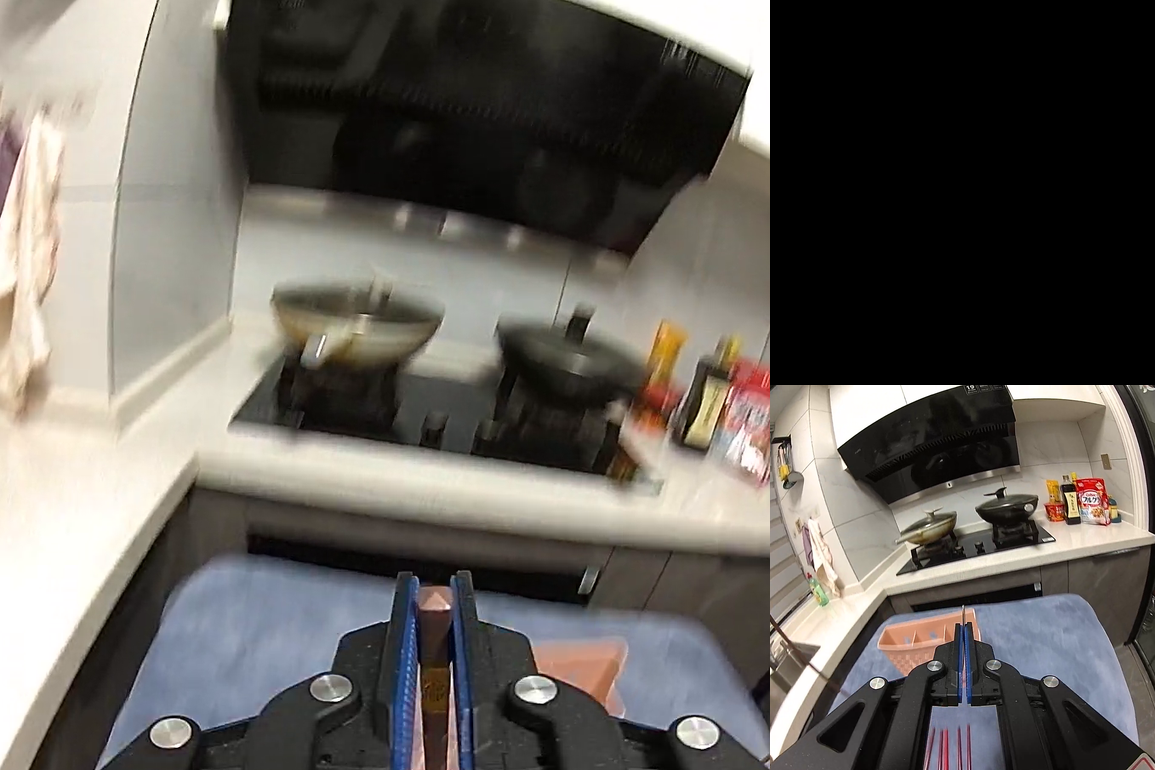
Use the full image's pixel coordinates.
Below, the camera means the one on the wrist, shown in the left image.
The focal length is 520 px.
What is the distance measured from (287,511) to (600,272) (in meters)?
0.925

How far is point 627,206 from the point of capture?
982 millimetres

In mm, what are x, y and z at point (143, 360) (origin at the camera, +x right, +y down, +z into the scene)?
(-399, -50, 805)

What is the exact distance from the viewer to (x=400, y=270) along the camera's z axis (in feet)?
3.969

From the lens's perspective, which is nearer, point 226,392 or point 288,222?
point 226,392

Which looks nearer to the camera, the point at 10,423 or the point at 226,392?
the point at 10,423

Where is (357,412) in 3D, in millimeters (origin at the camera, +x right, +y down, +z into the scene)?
(-50, 49, 931)

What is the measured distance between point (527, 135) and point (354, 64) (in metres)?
0.363

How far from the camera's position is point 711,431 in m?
0.995

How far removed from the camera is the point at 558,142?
0.903 meters

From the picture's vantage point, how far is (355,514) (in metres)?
0.748

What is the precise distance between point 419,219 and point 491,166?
20.6 cm

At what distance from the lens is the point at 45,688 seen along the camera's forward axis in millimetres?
314

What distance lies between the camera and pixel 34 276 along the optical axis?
2.025 ft

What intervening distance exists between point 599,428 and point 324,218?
76.5 centimetres

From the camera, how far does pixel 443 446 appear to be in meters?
0.863

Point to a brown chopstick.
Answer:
[435, 749]

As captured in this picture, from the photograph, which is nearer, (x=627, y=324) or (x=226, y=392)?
(x=226, y=392)
